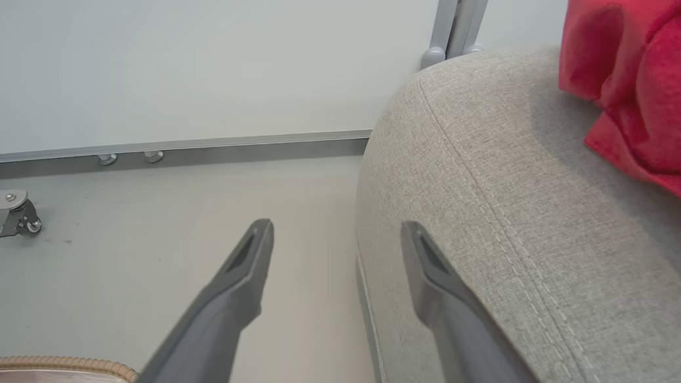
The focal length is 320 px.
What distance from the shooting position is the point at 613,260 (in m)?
0.14

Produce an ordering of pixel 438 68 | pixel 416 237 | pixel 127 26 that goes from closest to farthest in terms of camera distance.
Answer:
pixel 416 237, pixel 438 68, pixel 127 26

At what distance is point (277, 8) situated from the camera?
1.597 feet

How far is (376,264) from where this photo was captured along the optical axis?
0.29 m

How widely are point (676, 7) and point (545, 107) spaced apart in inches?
3.78

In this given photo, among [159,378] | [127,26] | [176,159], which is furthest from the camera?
[176,159]

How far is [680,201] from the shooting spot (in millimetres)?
150

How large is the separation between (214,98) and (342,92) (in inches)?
9.10

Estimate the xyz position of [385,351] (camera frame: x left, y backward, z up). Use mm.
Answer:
(-40, -282, -142)

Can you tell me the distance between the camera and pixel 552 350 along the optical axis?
136 mm

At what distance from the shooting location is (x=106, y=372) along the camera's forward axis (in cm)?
27.5

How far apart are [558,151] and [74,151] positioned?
782mm

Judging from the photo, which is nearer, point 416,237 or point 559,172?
point 416,237

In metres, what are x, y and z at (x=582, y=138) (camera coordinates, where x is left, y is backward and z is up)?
(-0.140, -0.191, 0.030)

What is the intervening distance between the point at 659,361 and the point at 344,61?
53.7 cm

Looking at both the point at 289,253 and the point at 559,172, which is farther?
the point at 289,253

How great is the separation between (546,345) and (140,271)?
0.57 m

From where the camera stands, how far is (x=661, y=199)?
0.15 metres

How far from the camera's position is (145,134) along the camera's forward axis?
23.88 inches

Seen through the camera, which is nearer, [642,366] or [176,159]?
[642,366]

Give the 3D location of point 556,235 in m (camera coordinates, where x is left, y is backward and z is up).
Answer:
(-0.105, -0.160, -0.021)

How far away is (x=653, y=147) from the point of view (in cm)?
14.1

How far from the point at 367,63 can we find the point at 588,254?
0.49 m
